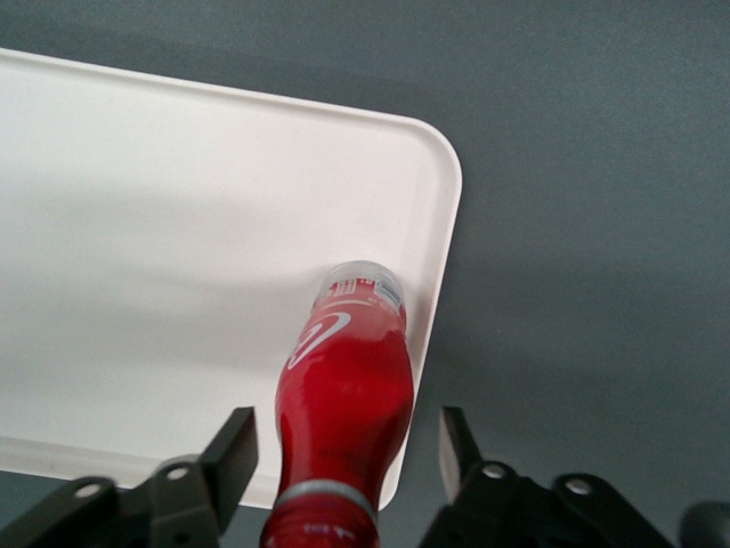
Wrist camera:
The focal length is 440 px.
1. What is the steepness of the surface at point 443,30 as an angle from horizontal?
0 deg
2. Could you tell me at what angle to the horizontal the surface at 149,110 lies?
0 deg
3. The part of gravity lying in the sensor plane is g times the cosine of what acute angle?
73 deg
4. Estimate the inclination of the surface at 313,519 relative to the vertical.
4 deg
